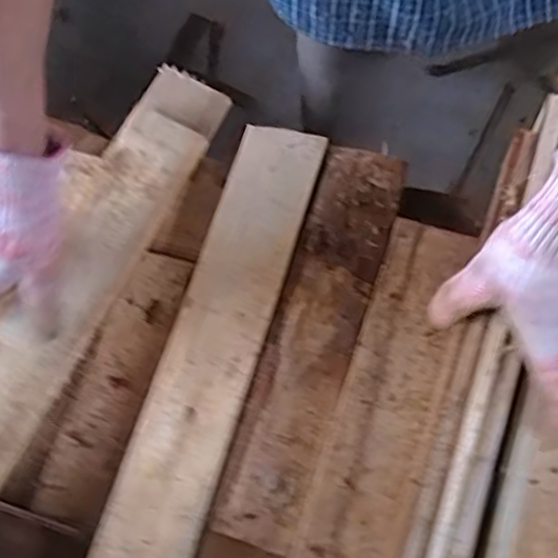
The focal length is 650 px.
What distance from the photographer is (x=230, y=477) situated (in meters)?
0.497

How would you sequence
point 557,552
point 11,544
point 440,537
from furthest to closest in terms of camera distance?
point 11,544, point 557,552, point 440,537

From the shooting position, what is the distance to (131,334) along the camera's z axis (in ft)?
1.955

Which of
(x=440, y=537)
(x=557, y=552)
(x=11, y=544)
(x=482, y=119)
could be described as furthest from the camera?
(x=482, y=119)

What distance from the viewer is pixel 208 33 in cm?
127.9

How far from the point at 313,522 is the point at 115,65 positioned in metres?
1.063

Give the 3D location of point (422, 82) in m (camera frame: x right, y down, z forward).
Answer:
(0.268, -0.366, 1.213)

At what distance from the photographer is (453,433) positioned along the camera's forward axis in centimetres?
42.6

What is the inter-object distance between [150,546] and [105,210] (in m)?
0.272

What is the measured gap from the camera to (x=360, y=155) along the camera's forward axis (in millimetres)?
558

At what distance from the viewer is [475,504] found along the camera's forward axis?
411mm

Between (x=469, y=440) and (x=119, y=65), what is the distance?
3.629 ft

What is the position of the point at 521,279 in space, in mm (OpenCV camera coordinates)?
(149, 0, 397)

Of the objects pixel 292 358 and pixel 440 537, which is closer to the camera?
pixel 440 537

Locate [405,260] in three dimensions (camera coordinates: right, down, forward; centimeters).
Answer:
(10.4, -1.5, 53.2)

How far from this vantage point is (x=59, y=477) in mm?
561

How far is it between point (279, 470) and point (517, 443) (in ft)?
0.578

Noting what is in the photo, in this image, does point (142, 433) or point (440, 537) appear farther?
point (142, 433)

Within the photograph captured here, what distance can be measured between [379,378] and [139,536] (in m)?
0.218

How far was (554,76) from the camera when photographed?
113.6cm

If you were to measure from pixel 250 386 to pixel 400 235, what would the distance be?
175 mm

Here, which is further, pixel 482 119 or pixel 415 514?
pixel 482 119

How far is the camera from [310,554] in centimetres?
47.8
